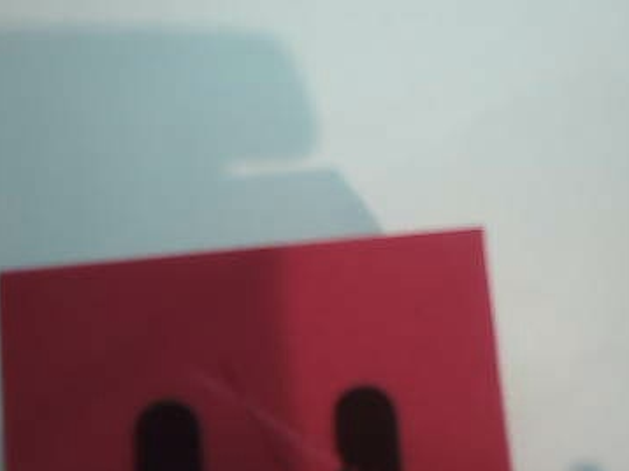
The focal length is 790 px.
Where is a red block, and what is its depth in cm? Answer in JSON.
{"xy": [320, 376], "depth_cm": 8.1}
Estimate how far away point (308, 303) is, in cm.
8.2
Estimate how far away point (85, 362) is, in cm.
8.1
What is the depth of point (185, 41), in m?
0.165
